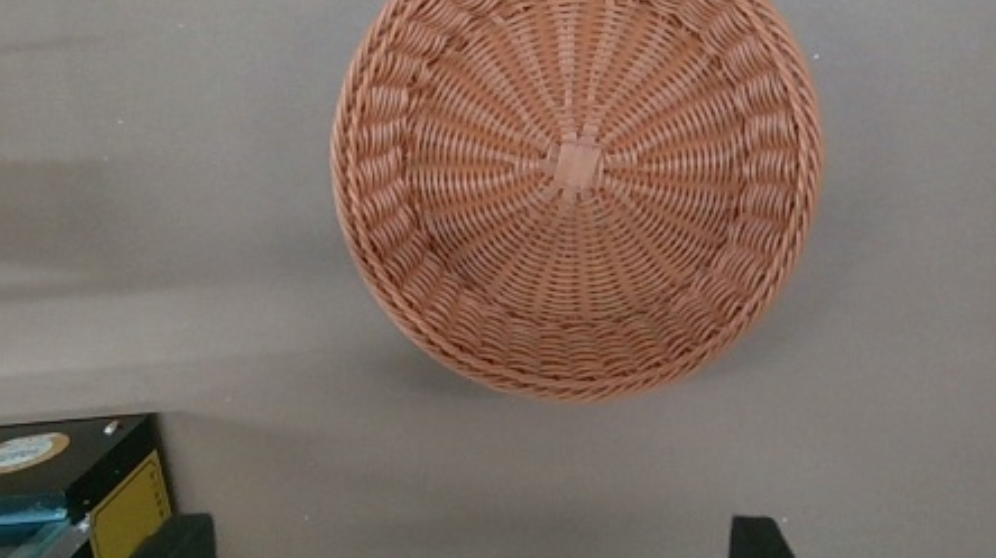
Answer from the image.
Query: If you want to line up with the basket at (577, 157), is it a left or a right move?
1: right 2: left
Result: 1: right
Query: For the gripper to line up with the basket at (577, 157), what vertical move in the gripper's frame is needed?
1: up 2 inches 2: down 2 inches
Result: 1: up 2 inches
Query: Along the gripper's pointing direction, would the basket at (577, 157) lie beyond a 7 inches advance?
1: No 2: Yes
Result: 2: Yes
